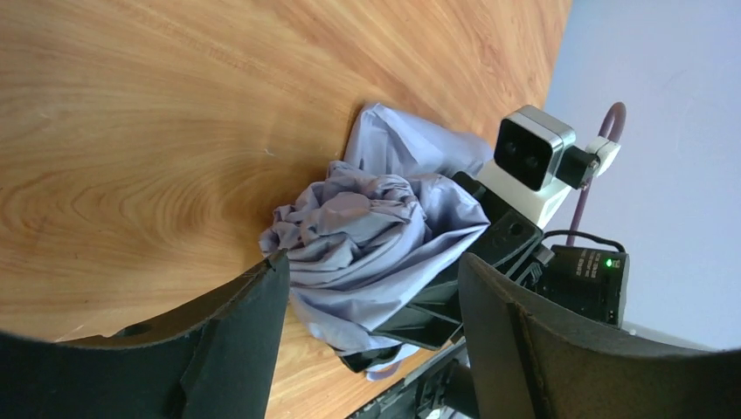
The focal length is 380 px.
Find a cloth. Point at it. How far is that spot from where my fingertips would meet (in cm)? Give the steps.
Where the fingertips would meet: pixel (373, 257), depth ≈ 14.9 cm
Cloth: pixel (379, 226), depth ≈ 16.9 cm
Ahead = object depth − fingertip depth = 16.9 − 14.9 = 2.0 cm
Right of the fingertips ≈ 0.2 cm
Down from the fingertips ≈ -1.2 cm
Total distance = √(ahead² + right² + down²) = √(2.0² + 0.2² + (-1.2)²) = 2.3 cm
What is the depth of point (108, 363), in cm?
4.7
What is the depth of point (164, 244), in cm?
14.6
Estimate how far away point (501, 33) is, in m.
0.421
